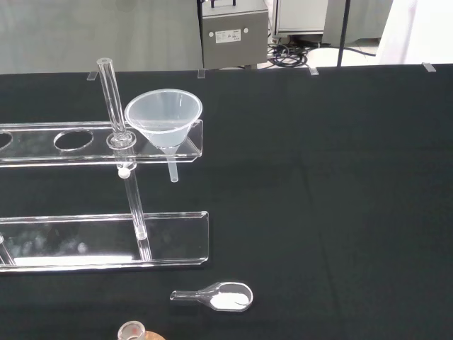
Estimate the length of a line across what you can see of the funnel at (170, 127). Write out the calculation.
True size ≈ 7.4 cm
Endpoints: (151, 143), (201, 104)
Size in the image = √((201 − 151)² + (143 − 104)²) = 63 px
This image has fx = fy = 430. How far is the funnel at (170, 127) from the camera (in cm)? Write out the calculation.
Depth = focal length × true size / size in the image = 430 × 7.4 / 63 = 50.5 cm
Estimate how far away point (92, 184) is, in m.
0.739
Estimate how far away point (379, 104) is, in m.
0.935
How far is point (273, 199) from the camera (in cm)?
71.1
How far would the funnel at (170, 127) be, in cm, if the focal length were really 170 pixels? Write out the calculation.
Depth = focal length × true size / size in the image = 170 × 7.4 / 63 = 20.0 cm
